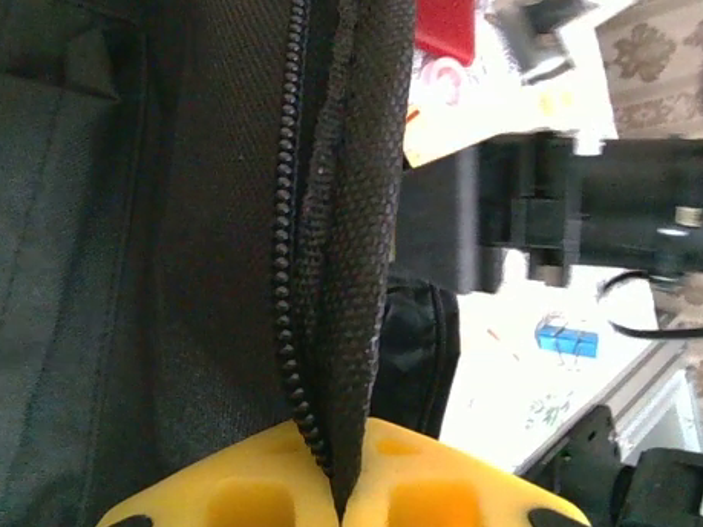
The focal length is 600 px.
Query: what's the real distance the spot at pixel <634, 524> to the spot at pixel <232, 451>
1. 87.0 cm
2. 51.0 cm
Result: 2
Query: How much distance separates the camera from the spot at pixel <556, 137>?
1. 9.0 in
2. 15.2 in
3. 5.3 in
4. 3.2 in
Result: 1
